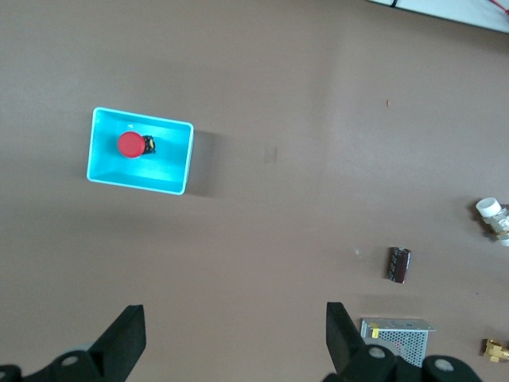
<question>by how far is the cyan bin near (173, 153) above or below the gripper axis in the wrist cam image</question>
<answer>Up: 101 millimetres</answer>
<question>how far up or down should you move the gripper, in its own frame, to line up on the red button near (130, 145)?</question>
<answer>Up: 109 millimetres</answer>
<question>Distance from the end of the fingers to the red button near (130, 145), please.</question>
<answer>Approx. 364 millimetres</answer>
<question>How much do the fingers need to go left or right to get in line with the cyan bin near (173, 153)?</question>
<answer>Left: 134 millimetres</answer>
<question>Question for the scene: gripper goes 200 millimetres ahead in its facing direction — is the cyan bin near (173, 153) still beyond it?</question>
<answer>Yes</answer>
